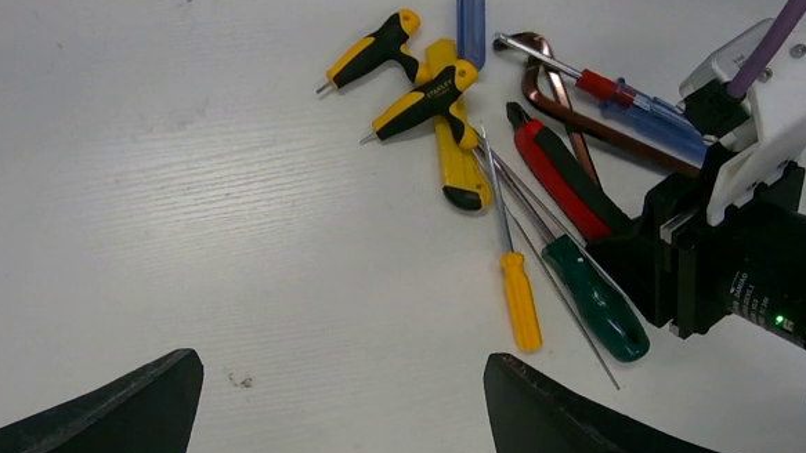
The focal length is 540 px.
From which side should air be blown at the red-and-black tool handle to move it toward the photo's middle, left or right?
right
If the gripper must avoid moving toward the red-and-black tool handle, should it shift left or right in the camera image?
left
